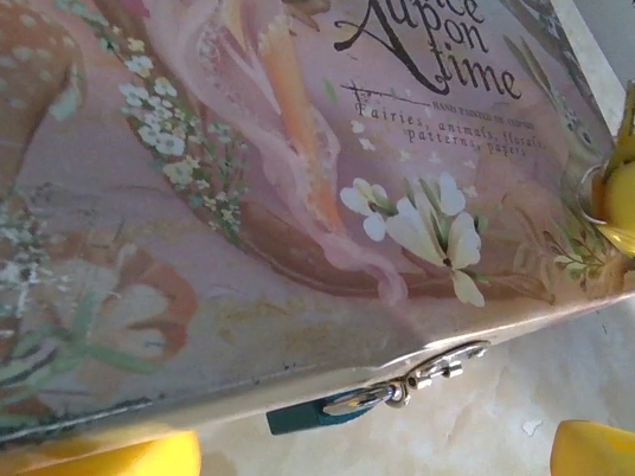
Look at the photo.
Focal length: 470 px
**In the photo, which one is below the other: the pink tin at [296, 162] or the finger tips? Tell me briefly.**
The finger tips appear below the pink tin at [296, 162] in the photo.

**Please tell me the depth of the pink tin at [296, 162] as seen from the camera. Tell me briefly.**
Maybe 0.080 m.

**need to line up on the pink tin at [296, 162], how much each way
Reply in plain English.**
0.014 m left and 0.054 m up to line up with the pink tin at [296, 162].

